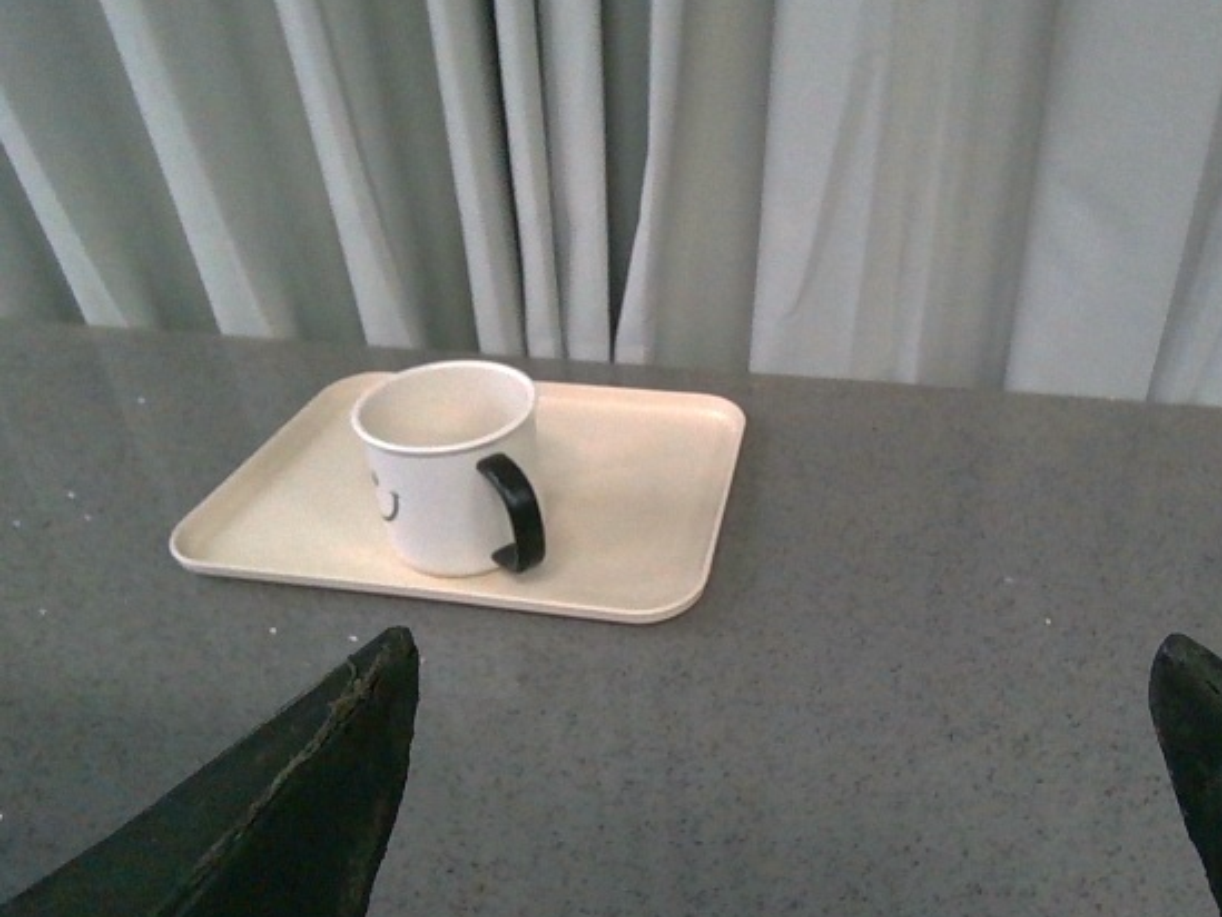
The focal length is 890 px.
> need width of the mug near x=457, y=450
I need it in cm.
About 8.2 cm.
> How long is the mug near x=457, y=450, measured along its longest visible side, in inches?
About 4.7 in.
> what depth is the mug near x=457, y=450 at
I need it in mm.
About 432 mm.
